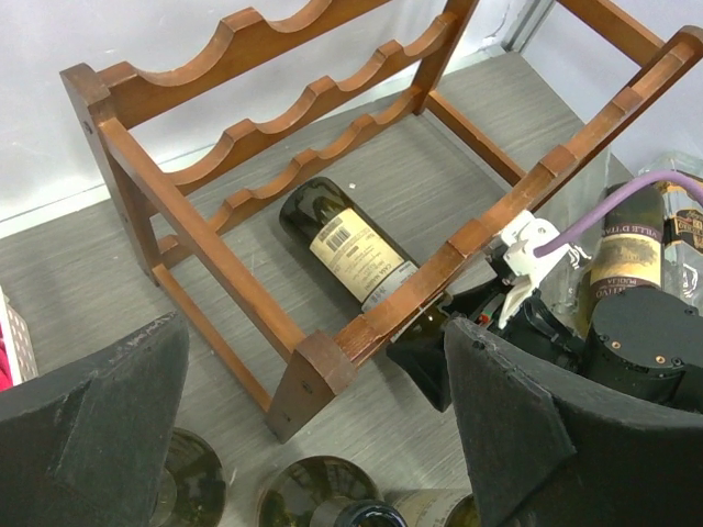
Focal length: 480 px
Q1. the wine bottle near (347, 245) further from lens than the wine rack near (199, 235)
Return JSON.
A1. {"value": true}

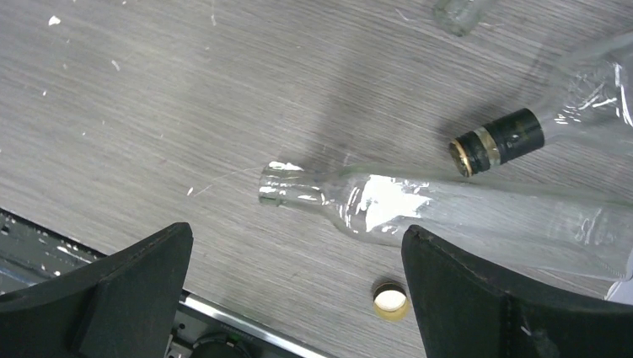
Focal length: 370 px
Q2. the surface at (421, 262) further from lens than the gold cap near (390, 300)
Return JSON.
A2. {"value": false}

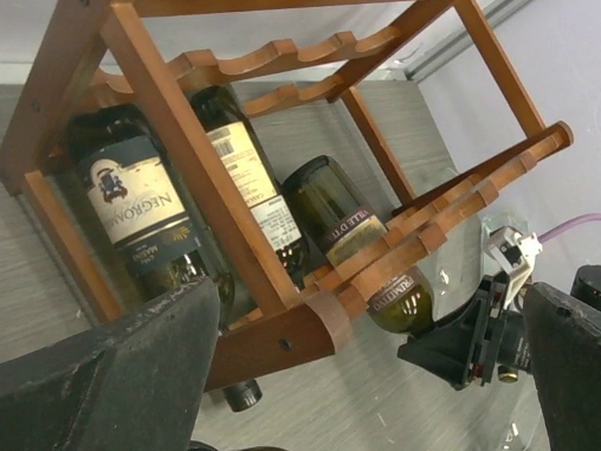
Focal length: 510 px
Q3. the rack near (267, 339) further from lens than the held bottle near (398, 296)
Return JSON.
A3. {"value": false}

